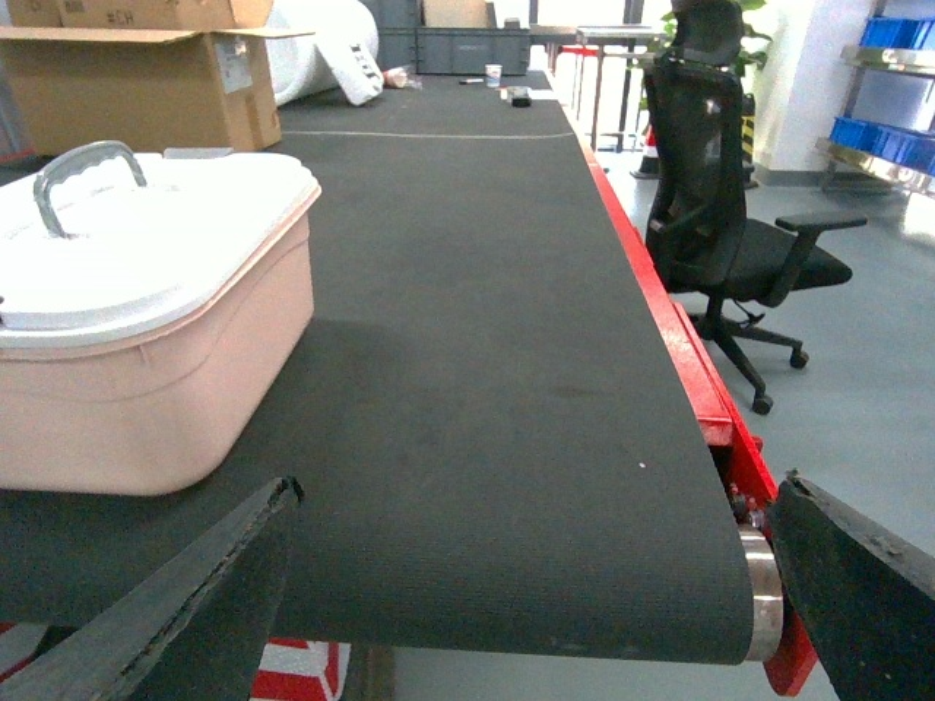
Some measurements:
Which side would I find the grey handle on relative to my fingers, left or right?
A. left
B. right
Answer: A. left
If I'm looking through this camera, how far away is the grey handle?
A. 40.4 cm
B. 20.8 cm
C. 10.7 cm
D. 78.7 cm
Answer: A. 40.4 cm
